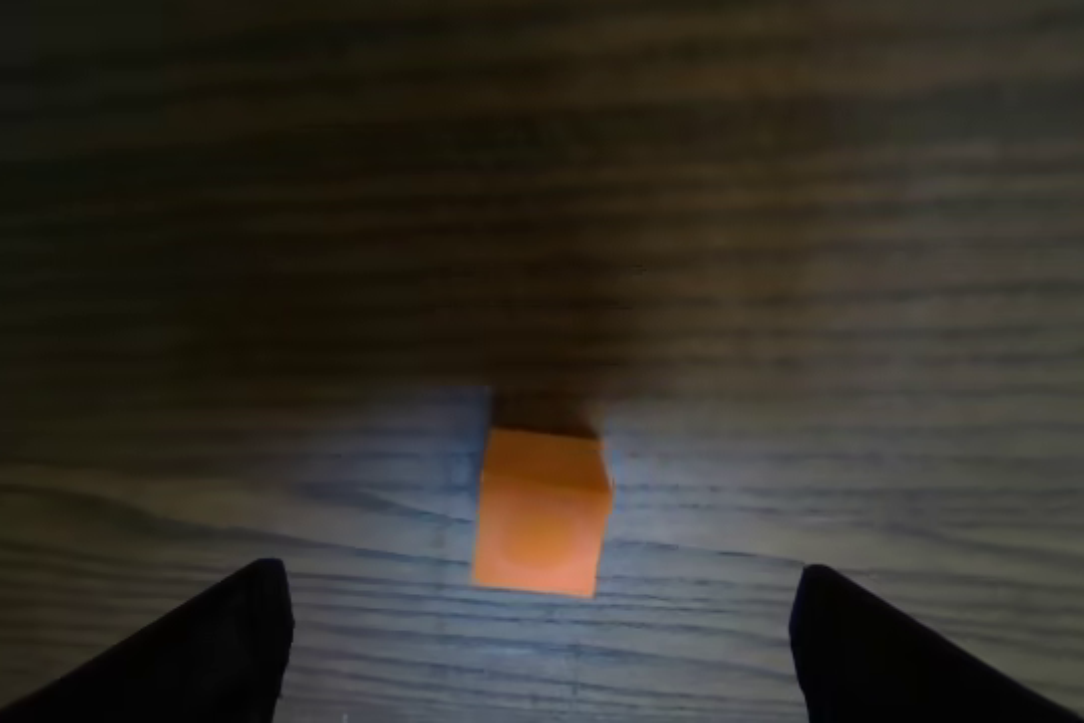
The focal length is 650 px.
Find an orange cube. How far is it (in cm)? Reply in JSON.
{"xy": [545, 483], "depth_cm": 12.9}
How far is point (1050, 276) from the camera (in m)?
0.148
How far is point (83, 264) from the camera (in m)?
0.144
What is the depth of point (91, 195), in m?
0.141
